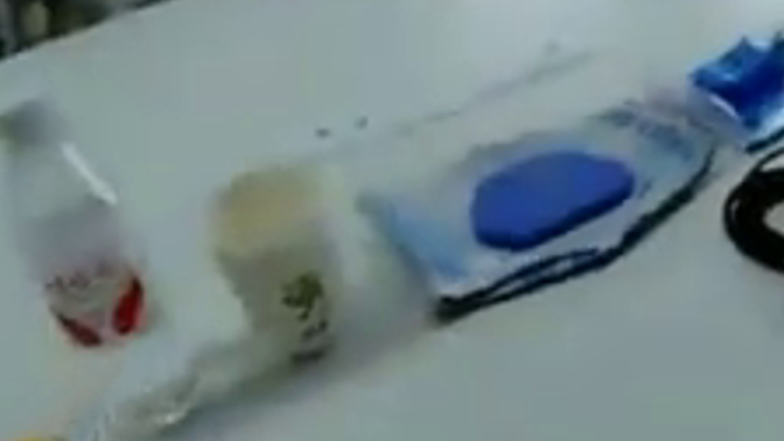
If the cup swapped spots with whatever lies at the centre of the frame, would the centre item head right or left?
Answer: left
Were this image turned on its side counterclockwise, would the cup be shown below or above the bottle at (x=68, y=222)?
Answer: above
